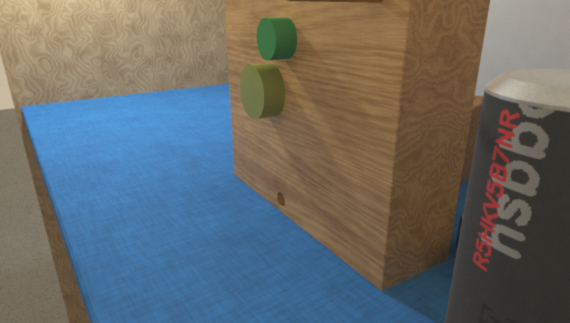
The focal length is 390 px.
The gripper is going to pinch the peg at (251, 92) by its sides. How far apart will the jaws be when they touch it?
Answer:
4cm
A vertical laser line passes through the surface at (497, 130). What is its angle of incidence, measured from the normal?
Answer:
90 deg
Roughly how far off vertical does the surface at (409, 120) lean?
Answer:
0 deg
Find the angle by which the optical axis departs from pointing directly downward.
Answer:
70 deg
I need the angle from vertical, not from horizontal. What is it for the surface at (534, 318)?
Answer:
0 deg
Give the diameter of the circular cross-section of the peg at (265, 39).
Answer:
3cm
